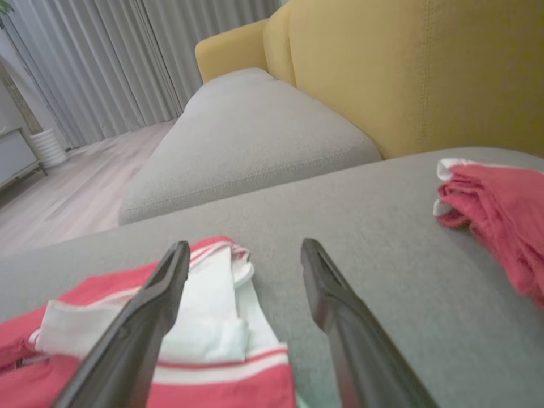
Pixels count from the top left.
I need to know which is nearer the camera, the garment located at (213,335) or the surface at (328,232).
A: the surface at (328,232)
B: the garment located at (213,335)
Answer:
B
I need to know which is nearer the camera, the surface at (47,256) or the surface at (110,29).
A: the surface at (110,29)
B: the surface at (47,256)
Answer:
B
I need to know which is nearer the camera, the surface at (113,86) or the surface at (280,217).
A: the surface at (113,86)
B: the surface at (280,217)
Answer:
B
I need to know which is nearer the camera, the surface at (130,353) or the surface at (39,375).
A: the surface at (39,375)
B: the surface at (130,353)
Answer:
B
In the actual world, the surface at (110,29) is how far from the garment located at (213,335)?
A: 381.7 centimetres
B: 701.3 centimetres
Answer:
A
